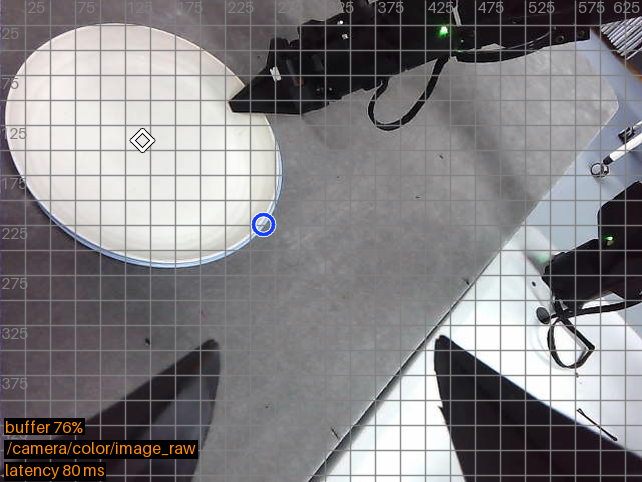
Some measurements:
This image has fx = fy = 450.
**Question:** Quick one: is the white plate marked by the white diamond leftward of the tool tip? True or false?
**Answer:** true

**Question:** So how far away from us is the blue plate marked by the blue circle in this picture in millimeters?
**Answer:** approximately 388 millimetres

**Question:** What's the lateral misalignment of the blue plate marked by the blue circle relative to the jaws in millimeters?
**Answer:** left 57 millimetres

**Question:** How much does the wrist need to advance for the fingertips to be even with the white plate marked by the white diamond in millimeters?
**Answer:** approximately 289 millimetres

